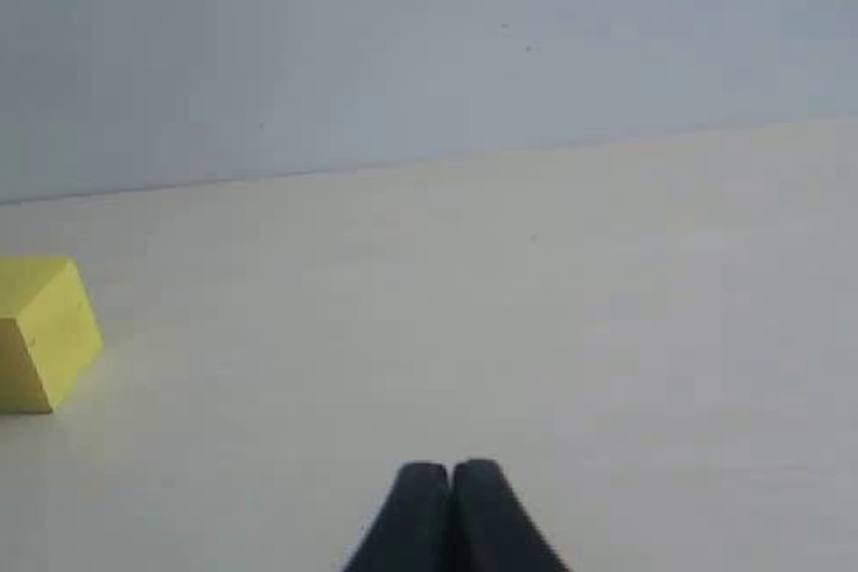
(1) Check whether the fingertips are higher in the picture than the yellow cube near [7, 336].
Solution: no
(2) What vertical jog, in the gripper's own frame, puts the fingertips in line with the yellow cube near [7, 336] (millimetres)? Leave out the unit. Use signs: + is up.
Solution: -100
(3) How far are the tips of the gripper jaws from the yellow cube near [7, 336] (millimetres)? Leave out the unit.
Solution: 377
